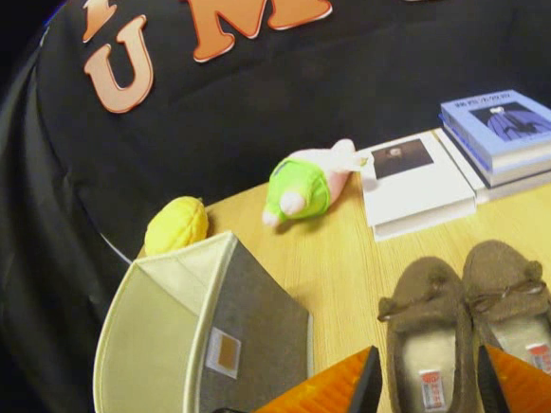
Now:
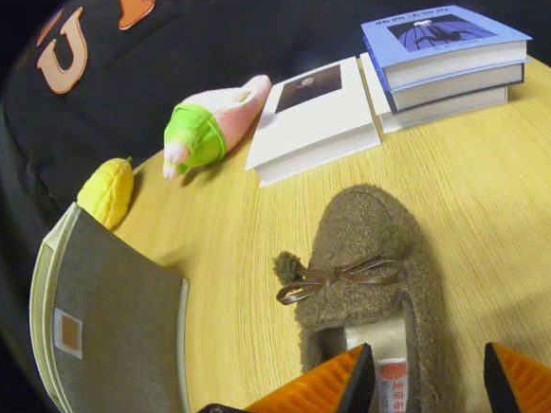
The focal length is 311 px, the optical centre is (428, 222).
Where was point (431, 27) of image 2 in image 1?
[508, 117]
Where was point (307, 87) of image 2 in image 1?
[398, 157]
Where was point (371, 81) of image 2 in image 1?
[457, 159]
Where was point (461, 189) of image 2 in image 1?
[546, 246]
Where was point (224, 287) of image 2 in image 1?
[358, 320]
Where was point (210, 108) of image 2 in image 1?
[322, 167]
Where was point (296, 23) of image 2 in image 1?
[372, 93]
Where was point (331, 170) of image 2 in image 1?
[441, 231]
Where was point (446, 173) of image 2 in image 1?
[532, 235]
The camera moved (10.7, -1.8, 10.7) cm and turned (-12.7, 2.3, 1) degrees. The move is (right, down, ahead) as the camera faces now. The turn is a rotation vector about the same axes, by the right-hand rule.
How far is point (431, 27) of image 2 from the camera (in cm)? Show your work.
Same point in image 1: (508, 117)
Lens distortion: too large to triangulate
Depth by eye ≈ 32.6 cm
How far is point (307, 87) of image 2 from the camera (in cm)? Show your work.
Same point in image 1: (398, 157)
Lens distortion: too large to triangulate
Depth by eye ≈ 41.7 cm
